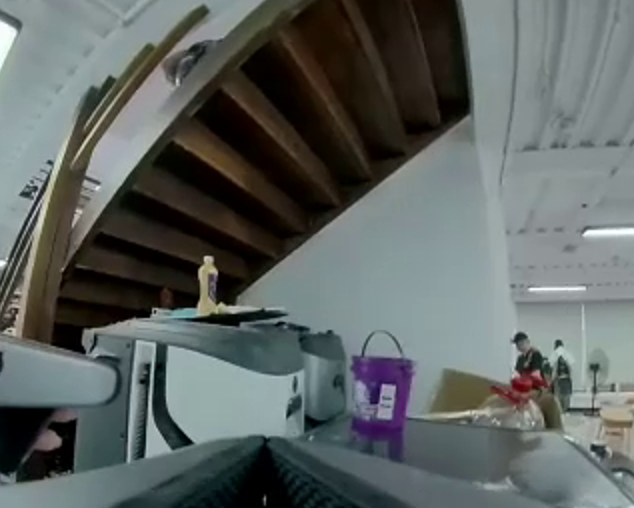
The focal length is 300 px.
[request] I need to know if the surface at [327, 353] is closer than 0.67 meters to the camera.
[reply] no
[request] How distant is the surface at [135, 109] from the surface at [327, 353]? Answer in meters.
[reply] 1.52
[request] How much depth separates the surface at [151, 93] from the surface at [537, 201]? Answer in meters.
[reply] 1.70
